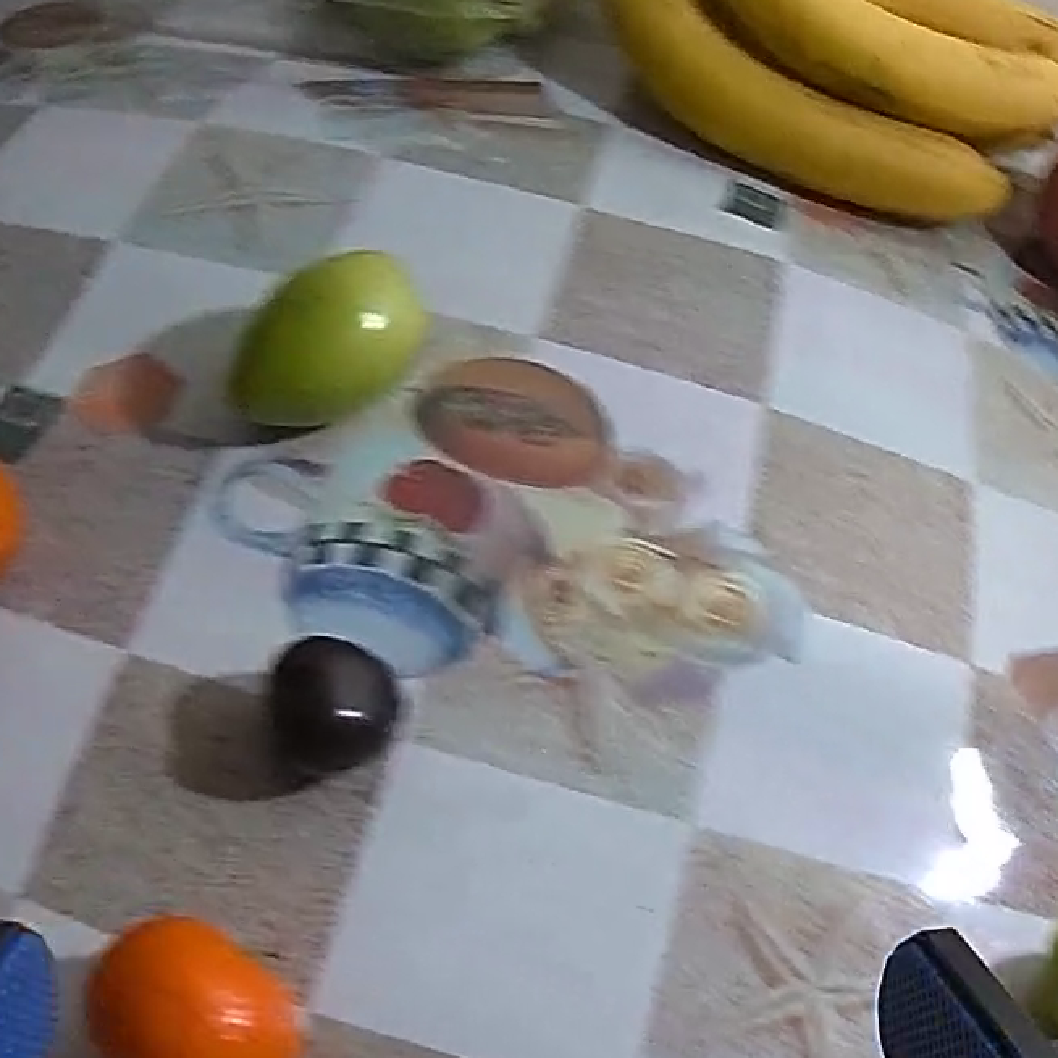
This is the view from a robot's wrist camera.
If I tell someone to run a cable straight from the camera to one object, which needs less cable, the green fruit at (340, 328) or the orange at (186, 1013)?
the orange
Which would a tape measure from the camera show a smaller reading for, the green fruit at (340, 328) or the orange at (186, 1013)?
the orange
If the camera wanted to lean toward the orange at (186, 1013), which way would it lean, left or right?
left
